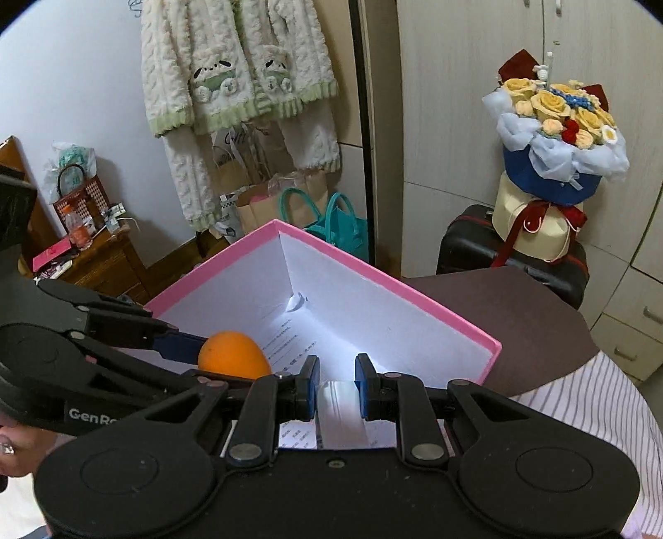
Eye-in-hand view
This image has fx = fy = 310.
Depth reading at the point at (x=400, y=340)? Answer: ~22.4 centimeters
What distance separates the point at (x=425, y=353) from the point at (x=429, y=454)? Answer: ~16.1 centimeters
Work out whether the point at (x=429, y=454) or the point at (x=530, y=323) is the more distant one. Answer: the point at (x=530, y=323)
Need depth of the point at (x=306, y=348) from the camera. Answer: ~29.1 centimeters
Which sits closer to the camera, the point at (x=184, y=265) or the point at (x=425, y=353), in this frame? Answer: the point at (x=425, y=353)
